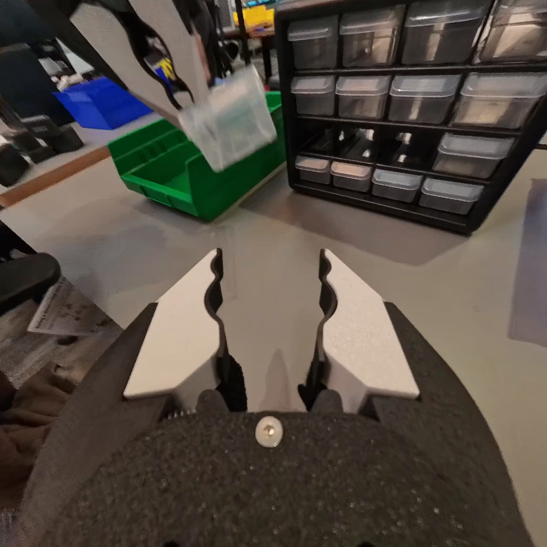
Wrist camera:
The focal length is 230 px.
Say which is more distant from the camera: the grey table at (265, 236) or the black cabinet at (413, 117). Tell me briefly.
Probably the grey table.
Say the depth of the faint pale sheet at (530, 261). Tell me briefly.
247 mm, roughly.
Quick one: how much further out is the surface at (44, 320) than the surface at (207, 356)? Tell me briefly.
504 mm, approximately.
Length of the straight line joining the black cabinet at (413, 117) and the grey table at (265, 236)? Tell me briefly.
Roughly 214 mm.
